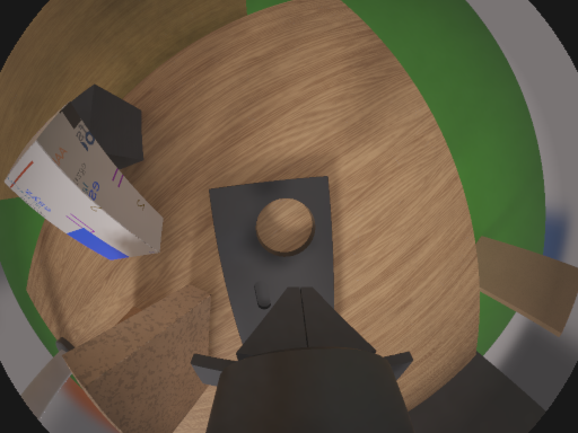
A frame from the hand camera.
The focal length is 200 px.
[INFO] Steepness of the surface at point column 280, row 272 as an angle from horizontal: 0 deg
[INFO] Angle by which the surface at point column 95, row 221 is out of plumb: 39 deg
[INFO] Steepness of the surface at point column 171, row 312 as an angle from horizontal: 90 deg
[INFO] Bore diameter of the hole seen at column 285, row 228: 4.8 centimeters
